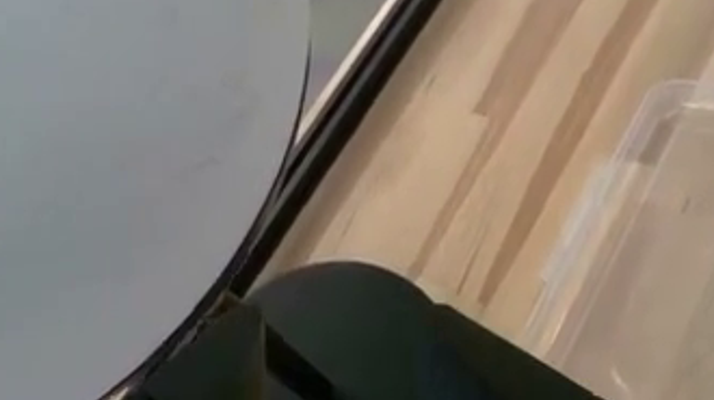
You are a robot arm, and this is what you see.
the depth at point (260, 254)?
A: 154.2 cm
B: 45.2 cm
C: 83.5 cm
B
please estimate depth for point (388, 115)
A: 24.7 cm
B: 96.7 cm
C: 48.8 cm
C
Let me know how far beyond point (392, 366) point (399, 87) sits along the viewing direction.
A: 14.0 cm
B: 20.8 cm
A
please estimate depth for point (600, 180)
A: 40.8 cm
B: 67.5 cm
A
How far back from the lens is point (492, 282)?
A: 63.5 cm
B: 39.6 cm
B
How far is point (377, 46) from me, looking through this camera?
A: 50.7 cm
B: 81.6 cm
A
